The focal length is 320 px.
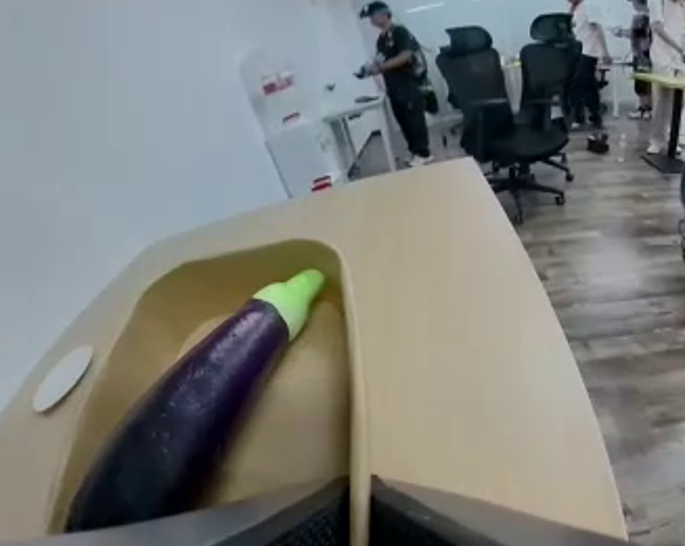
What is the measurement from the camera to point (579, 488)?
12.8 cm

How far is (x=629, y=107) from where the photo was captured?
2.940 metres

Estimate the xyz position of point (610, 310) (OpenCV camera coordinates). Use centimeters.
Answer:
(103.4, 11.6, 97.9)

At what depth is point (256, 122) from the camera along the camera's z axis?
5.604 ft

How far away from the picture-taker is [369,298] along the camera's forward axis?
35.1 centimetres

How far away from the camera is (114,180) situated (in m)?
0.867

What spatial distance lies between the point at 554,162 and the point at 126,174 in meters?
2.508

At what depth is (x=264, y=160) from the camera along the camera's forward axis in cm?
175.3

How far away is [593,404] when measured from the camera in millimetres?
729

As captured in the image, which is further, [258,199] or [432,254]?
[258,199]

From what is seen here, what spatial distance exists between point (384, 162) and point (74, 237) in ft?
10.183

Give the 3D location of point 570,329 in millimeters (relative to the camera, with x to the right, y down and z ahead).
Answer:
(838, 188, 980)

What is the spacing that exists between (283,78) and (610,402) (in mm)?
2030

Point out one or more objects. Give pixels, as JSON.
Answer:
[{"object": "shallow wooden tray", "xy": [112, 388]}, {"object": "dark purple eggplant", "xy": [195, 408]}]

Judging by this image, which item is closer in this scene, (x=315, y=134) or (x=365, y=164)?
(x=315, y=134)

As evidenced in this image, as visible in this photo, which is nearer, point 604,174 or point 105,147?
point 105,147

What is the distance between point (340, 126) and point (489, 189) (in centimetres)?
301.5

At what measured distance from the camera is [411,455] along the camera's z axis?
7.35 inches
